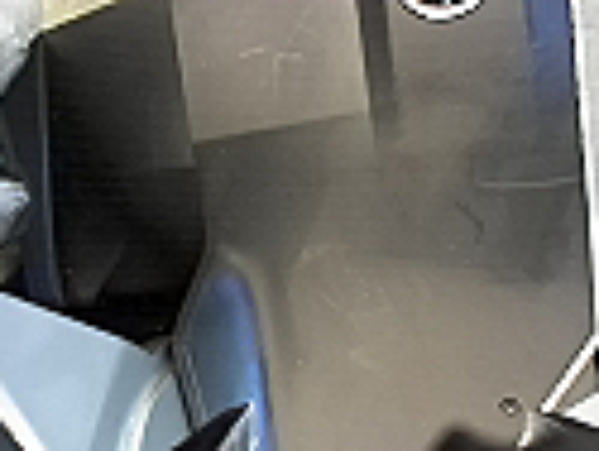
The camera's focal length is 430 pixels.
What's the distance from my viewpoint to point (251, 59)?
Close to 26.3 centimeters.
What's the distance from my viewpoint to point (519, 79)?
Close to 19.8 centimeters.
What's the distance from my viewpoint to point (357, 136)?
Close to 23.9 centimeters.
What's the distance from my viewpoint to point (256, 98)?
Close to 26.4 centimeters.
What's the distance from my viewpoint to point (448, 410)?
Close to 23.6 centimeters.
What's the distance from my viewpoint to point (505, 218)?
Close to 21.1 centimeters.
Camera-to-point (69, 79) range?
39.6 centimeters, roughly.
